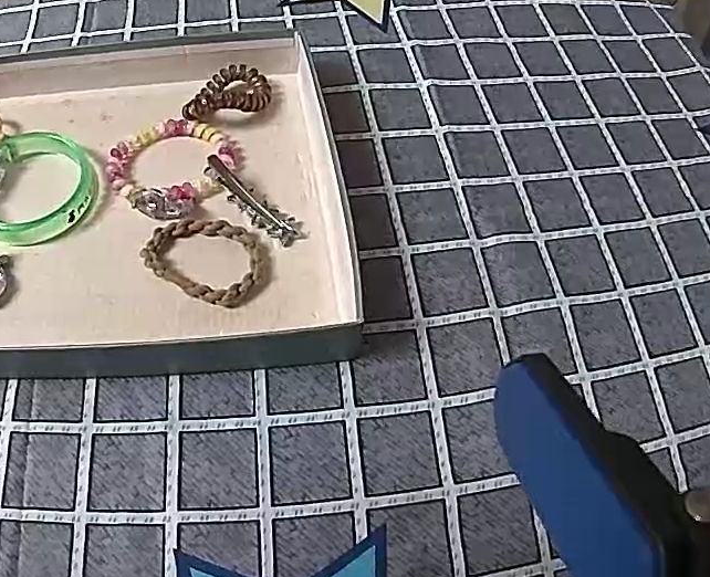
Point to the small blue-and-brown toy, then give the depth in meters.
No small blue-and-brown toy in view, so I can't say.

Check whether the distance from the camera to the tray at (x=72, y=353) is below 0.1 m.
no

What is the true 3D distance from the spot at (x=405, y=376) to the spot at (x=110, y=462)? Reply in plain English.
I get 0.140 m.

